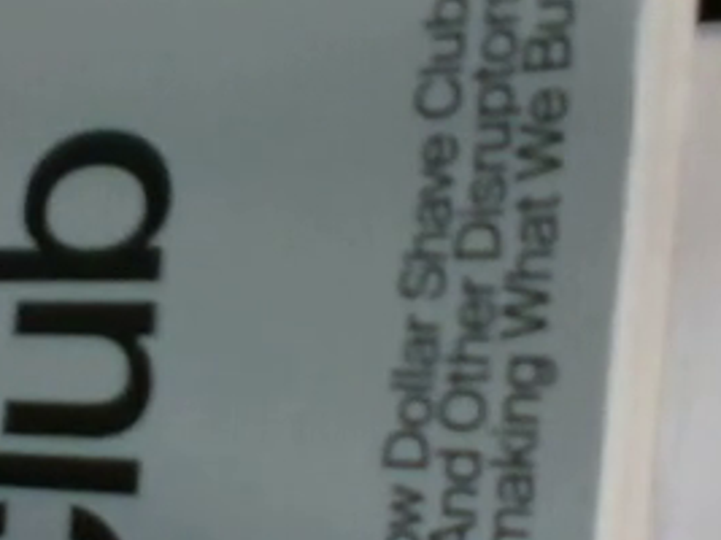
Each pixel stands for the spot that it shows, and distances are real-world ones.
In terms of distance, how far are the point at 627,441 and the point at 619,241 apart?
1.9cm

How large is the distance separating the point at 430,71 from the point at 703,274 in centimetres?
4.0

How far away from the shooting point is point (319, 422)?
0.165 metres

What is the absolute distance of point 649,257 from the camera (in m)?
0.160

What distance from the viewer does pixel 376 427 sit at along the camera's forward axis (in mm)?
162

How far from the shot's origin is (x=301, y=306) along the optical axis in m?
0.169

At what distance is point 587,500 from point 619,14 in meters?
0.046

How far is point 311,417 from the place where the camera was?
0.165 m

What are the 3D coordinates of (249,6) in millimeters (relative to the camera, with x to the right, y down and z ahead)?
(-12, -28, 180)

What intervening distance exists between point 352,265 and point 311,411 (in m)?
0.015

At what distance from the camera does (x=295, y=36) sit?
177mm

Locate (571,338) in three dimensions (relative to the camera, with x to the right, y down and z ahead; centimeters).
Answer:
(2.0, 0.7, 15.8)

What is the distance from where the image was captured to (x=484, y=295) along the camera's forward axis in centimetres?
16.2

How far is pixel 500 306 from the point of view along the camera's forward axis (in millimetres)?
161

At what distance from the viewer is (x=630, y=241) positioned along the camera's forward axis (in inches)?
6.26

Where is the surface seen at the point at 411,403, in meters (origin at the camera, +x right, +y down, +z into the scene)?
(0.005, 0.013, 0.162)
